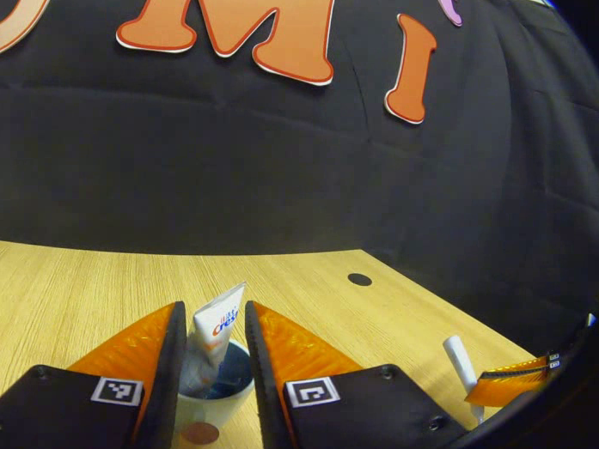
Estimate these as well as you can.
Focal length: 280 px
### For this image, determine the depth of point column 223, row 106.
299 mm

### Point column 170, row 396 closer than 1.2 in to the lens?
nope

